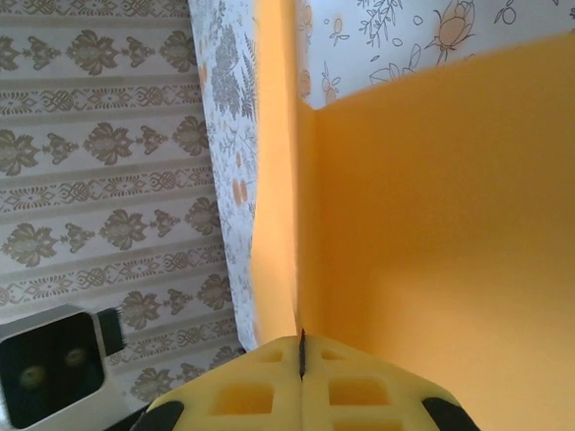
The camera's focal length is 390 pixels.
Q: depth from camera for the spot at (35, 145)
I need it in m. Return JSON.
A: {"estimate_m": 0.586}
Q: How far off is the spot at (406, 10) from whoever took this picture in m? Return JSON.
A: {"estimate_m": 0.168}
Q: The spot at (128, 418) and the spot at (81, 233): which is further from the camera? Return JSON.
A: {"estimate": "spot at (81, 233)"}
